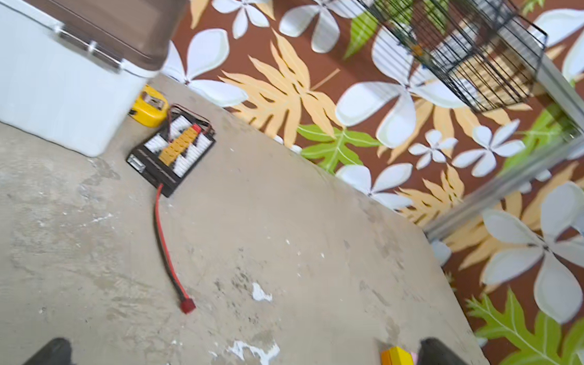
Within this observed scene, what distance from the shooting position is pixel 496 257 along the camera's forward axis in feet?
2.840

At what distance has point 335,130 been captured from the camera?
2.426ft

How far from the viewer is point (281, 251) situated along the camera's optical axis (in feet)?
1.640

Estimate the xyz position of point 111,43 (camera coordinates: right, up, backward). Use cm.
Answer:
(-14.9, 10.7, -26.5)

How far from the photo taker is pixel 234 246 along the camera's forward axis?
437 mm

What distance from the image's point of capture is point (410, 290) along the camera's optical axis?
69.4 cm

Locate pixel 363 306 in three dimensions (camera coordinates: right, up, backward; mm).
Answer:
(104, -174, -559)

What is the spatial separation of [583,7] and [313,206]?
54.1 cm

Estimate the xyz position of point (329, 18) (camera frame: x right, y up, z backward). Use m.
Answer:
(0.059, 0.257, -0.585)

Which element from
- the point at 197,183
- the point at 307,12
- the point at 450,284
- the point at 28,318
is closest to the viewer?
the point at 28,318

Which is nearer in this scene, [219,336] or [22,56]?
[22,56]

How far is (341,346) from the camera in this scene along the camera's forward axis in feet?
1.546

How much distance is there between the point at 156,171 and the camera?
0.393 metres

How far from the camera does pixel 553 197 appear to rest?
0.825 metres

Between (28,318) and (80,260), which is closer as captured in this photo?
(28,318)

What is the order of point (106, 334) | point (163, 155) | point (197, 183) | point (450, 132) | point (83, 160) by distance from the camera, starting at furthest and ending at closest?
point (450, 132) > point (197, 183) > point (163, 155) > point (83, 160) > point (106, 334)

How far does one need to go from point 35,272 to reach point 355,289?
0.439 meters

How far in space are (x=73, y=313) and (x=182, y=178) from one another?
0.190m

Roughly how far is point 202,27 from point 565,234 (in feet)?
2.623

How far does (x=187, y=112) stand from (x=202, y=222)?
0.580ft

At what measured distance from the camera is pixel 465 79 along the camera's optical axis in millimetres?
688

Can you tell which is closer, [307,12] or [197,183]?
[197,183]

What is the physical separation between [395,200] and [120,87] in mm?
743
